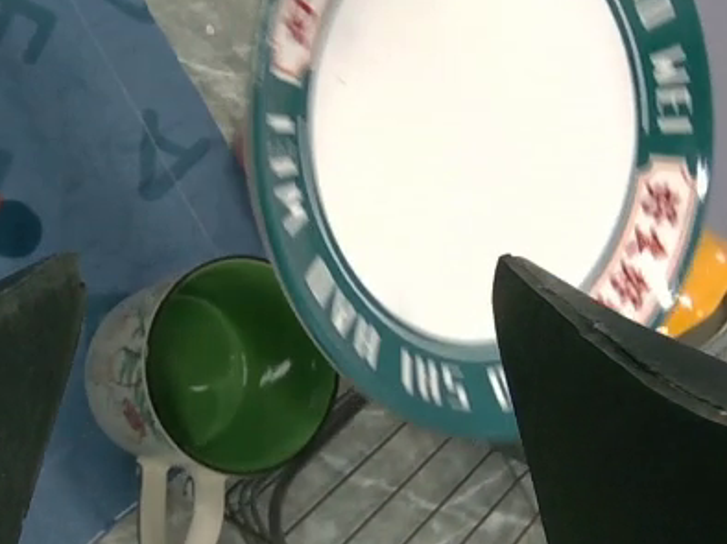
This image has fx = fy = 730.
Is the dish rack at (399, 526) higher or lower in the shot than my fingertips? lower
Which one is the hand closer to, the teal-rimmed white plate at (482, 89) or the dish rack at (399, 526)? the teal-rimmed white plate
